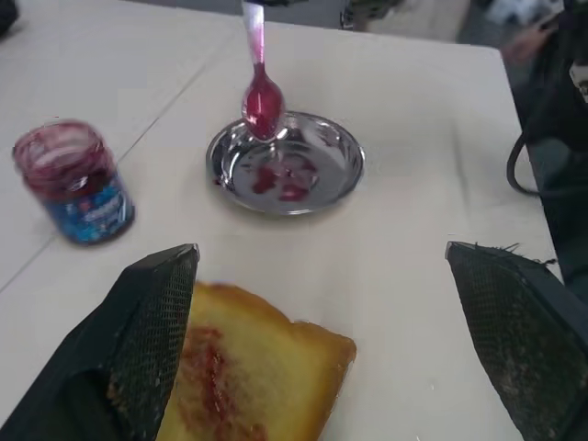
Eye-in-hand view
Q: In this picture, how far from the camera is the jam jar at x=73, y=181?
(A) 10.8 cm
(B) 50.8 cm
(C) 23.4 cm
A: C
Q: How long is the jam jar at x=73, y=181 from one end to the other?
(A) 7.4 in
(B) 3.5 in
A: B
